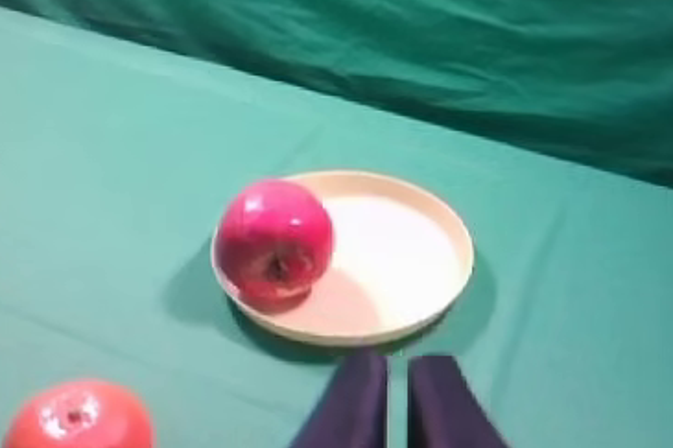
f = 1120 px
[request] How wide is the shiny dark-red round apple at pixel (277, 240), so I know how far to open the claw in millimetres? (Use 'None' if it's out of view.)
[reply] 60
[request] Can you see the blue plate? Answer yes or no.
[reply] no
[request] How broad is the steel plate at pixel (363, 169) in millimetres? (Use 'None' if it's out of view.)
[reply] None
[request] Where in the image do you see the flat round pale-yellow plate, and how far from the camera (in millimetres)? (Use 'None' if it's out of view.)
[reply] (402, 262), 642 millimeters
